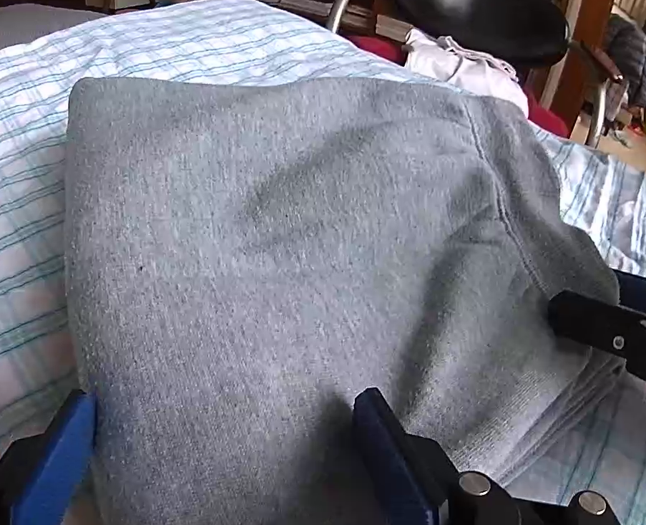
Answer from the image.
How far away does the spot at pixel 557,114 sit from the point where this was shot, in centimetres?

175.9 cm

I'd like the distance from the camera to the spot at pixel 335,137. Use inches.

7.9 in

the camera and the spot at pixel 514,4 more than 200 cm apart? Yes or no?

No

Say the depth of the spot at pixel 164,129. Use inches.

6.8 in

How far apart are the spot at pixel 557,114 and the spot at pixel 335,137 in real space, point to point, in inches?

79.2 in

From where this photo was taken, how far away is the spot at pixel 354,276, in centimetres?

16.0 cm

